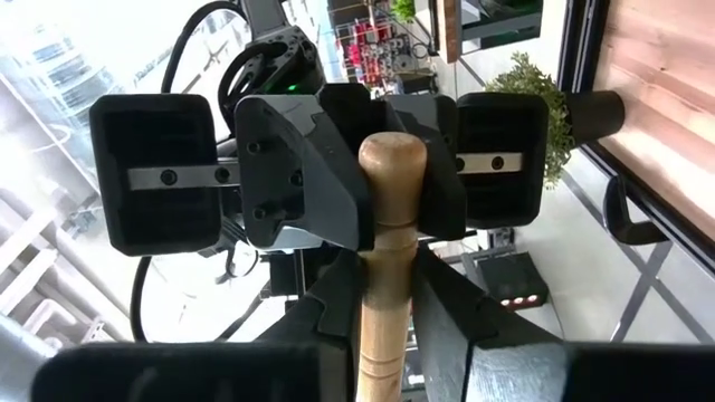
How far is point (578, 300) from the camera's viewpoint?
2.754 meters

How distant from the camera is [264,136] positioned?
13.3 cm

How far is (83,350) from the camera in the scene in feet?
0.115

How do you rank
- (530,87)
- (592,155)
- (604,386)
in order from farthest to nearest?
(592,155) > (530,87) > (604,386)

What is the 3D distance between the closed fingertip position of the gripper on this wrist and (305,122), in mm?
55

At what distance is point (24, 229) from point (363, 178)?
303.6cm

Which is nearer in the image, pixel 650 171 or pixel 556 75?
pixel 650 171

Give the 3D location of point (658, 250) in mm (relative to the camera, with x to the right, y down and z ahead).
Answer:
(1466, 227, 1752)

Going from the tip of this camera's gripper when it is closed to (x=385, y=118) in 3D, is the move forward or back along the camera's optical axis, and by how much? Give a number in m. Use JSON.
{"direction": "forward", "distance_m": 0.039}

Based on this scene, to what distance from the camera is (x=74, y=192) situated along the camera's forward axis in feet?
8.492

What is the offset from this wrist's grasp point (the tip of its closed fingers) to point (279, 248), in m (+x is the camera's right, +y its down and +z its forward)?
(-0.041, -0.002, 0.032)

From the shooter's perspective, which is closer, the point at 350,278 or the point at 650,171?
the point at 350,278

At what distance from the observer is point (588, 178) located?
2260 mm

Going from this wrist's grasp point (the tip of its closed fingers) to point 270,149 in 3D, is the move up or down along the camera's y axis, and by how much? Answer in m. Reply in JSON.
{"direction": "up", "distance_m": 0.040}

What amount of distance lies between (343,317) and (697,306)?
216.2 cm

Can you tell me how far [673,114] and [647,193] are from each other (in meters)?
0.109

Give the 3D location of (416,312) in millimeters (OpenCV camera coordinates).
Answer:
(14, 27, 91)

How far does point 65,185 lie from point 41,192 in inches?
6.16

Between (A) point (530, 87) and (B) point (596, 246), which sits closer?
(A) point (530, 87)

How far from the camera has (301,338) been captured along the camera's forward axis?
0.058 m

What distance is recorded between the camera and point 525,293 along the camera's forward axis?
10.799 feet

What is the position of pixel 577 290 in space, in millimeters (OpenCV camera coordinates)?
(1661, 662, 2741)

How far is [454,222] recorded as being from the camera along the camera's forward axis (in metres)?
0.091

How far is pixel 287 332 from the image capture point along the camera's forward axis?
60 millimetres

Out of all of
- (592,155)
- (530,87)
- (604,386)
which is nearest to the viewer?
(604,386)

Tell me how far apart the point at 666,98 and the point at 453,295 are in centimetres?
52.1

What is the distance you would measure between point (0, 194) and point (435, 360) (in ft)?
9.991
